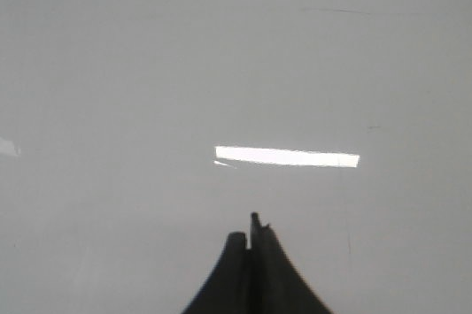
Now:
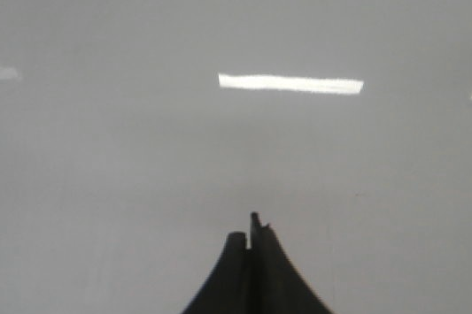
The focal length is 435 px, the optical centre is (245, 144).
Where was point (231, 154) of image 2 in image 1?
[233, 78]
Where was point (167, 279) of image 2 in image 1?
[156, 222]
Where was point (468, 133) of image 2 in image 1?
out of view
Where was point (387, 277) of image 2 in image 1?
[415, 217]
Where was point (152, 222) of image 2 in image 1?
[142, 154]
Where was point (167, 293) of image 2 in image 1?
[155, 238]
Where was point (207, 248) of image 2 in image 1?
[204, 185]
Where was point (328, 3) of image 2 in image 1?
out of view
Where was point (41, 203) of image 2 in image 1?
[16, 133]
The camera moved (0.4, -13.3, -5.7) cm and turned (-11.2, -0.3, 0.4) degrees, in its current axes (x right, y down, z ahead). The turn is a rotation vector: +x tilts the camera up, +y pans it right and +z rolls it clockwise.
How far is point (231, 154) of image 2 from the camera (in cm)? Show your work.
Same point in image 1: (233, 78)
Lens distortion: small
Corrected for the turn = (233, 78) rotated by (11.2, 0.3, -0.4) degrees = (234, -13)
Shift in y = -13 - 154 = -167 px
Pixels from centre = -13 - 144 = -157 px
Depth = (focal length * move down - pixels from centre * move ahead) / shift = (435 * (-13.3) - (-157) * (-5.7)) / (-167) = (-5785.5 - 894.9) / (-167) = -6680.4 / (-167) = 40.0 cm
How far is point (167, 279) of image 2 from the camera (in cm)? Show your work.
Same point in image 1: (156, 222)
Lens distortion: small
Corrected for the turn = (156, 222) rotated by (11.2, 0.3, -0.4) degrees = (160, 137)
Shift in y = 137 - 279 = -142 px
Pixels from centre = 137 - 144 = -7 px
Depth = (focal length * move down - pixels from centre * move ahead) / shift = (435 * (-13.3) - (-7) * (-5.7)) / (-142) = (-5785.5 - 39.9) / (-142) = -5825.4 / (-142) = 41.0 cm
